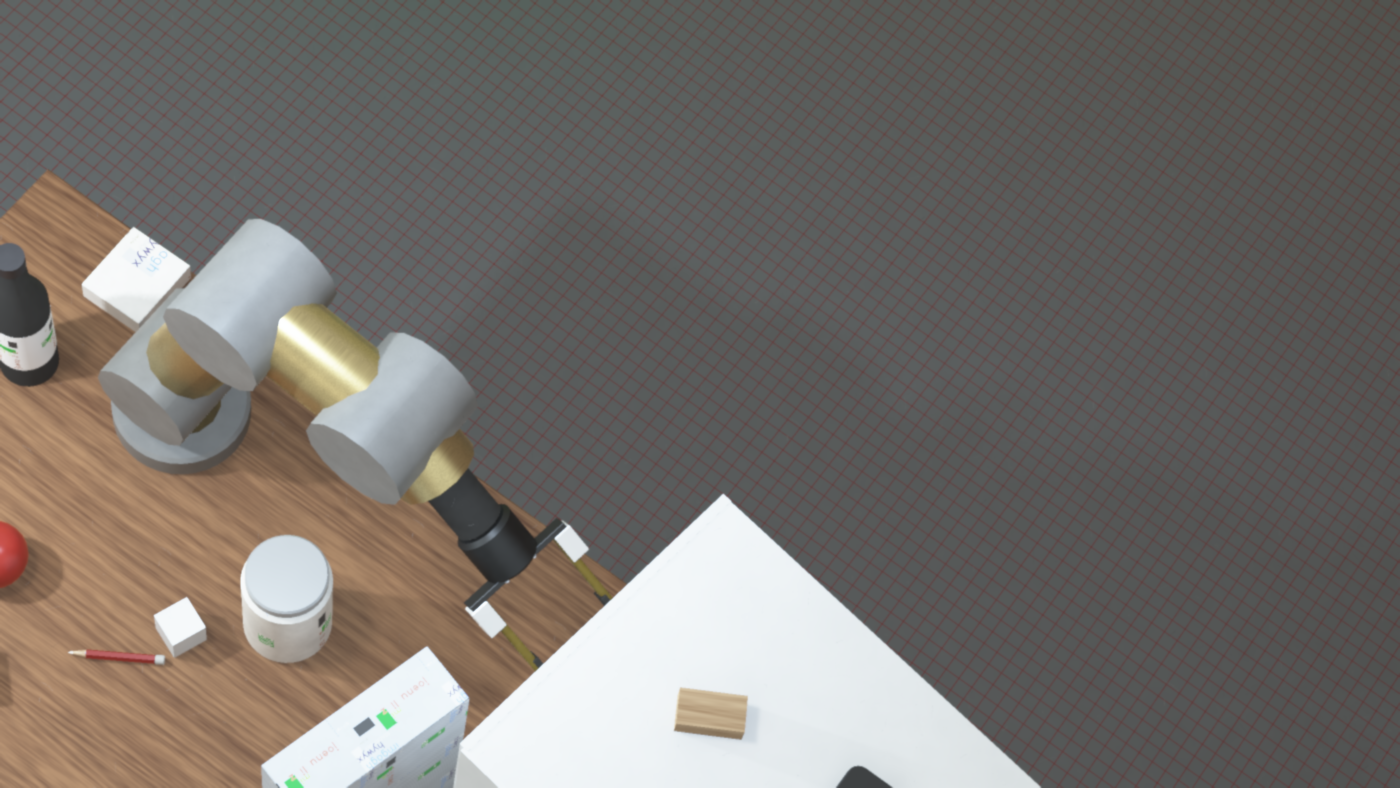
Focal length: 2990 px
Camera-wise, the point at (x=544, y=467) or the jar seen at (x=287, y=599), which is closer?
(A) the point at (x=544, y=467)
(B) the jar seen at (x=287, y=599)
B

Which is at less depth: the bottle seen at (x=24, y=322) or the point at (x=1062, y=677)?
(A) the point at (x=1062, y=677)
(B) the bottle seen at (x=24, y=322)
B

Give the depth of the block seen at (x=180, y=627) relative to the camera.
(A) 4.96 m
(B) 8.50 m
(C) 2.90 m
C

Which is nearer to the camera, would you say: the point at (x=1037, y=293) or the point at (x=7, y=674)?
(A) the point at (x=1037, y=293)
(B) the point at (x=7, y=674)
B

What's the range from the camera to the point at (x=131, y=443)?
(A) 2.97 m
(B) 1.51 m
A

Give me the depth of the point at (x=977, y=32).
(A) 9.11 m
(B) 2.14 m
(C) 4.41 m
C

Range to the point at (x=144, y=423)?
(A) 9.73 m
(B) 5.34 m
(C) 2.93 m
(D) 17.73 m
C

